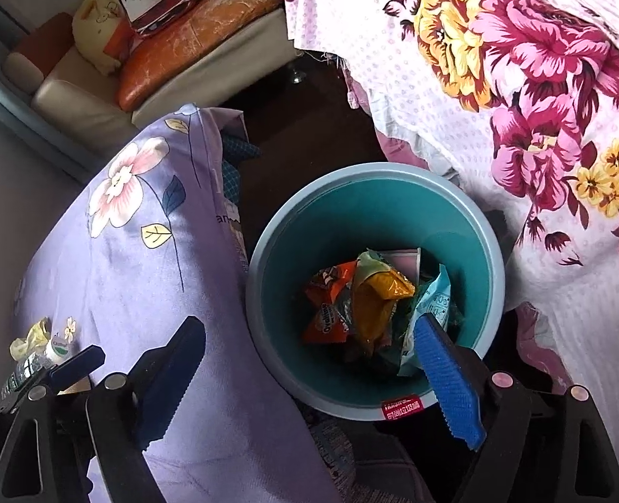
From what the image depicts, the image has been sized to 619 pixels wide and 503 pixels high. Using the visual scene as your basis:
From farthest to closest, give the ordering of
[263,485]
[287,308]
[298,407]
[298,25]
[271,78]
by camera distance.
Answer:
[271,78] > [298,25] > [287,308] > [298,407] > [263,485]

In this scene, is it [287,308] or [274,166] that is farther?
[274,166]

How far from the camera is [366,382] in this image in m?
0.318

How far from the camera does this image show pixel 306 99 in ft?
3.382

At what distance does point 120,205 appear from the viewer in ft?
1.074

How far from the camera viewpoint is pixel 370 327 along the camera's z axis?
33.9 centimetres

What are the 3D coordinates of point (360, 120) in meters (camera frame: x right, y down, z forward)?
(0.166, -0.421, 0.908)

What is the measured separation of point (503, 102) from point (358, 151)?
2.345 feet

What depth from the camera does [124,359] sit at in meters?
0.256

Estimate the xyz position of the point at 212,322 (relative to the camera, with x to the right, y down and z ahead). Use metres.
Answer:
(-0.080, 0.059, 0.238)

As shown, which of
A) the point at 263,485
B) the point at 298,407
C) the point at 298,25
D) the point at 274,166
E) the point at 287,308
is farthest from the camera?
the point at 274,166

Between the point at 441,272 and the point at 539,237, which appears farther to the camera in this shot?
the point at 441,272

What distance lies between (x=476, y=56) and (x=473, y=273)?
0.689ft

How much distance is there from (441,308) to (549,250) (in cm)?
15.3

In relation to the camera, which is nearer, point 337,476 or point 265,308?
point 337,476

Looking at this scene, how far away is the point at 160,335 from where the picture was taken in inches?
9.79

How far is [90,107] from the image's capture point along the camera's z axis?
728mm

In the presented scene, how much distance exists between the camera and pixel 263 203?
943 millimetres

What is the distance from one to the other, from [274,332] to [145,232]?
17.7 centimetres

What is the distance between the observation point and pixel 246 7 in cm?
71.0

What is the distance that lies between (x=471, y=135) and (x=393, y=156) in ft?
0.804

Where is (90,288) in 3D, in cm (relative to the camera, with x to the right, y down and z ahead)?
(-27.9, 5.0, 31.2)

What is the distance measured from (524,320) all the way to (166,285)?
47.2 cm
